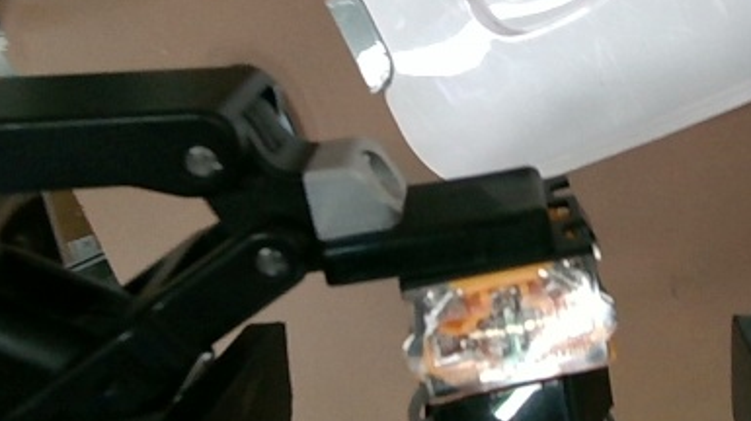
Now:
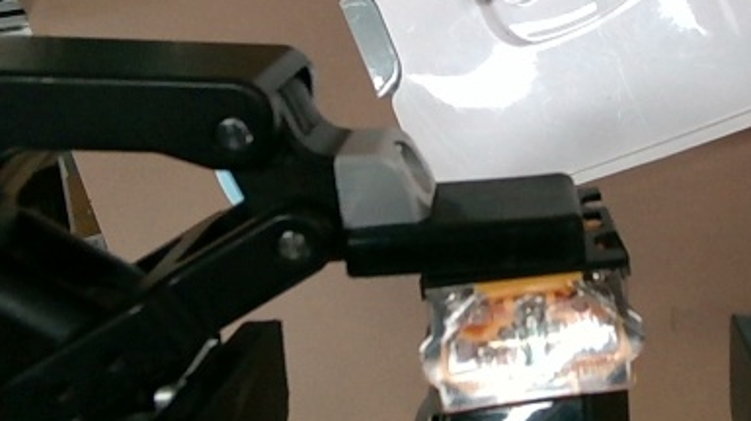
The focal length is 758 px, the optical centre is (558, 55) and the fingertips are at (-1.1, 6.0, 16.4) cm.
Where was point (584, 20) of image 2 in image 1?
[572, 8]
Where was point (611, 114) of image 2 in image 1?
[604, 98]
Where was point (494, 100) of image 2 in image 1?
[487, 90]
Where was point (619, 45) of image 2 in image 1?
[608, 31]
